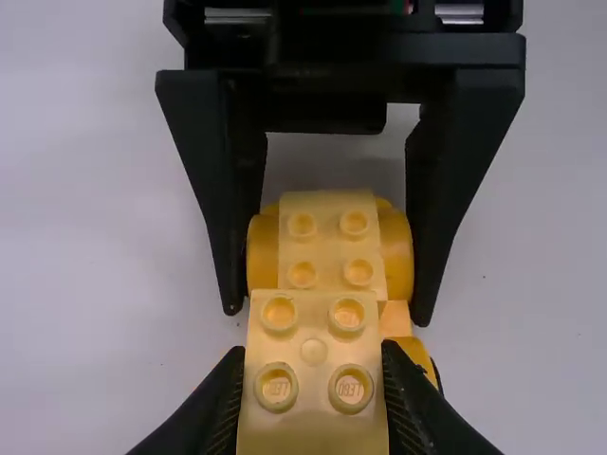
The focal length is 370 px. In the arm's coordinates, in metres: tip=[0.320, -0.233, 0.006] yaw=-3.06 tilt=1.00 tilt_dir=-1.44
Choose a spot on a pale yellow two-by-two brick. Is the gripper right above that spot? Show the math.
Pale yellow two-by-two brick: pixel (313, 342)
Going straight down, the gripper lands at: (313, 365)
Error right in the picture ≈ 0.000 m
Error up in the picture ≈ 0.004 m
Picture right, in the arm's axes = (cos(yaw), sin(yaw)) = (cos(-3.06), sin(-3.06)) = (-0.997, -0.082)
Picture up, in the arm's axes = (-sin(yaw), cos(yaw)) = (0.082, -0.997)
Move = error right × picture right + error up × picture up = 0.000 × (-0.997, -0.082) + 0.004 × (0.082, -0.997) = (0.000, -0.004) m
New position = tip + move = (0.320, -0.233) + (0.000, -0.004) = (0.320, -0.237) m
Length of the move = √(0.000² + (-0.004)²) = 0.004 m
Lined up (within 0.02 m)? 0.004 < 0.02, so yes
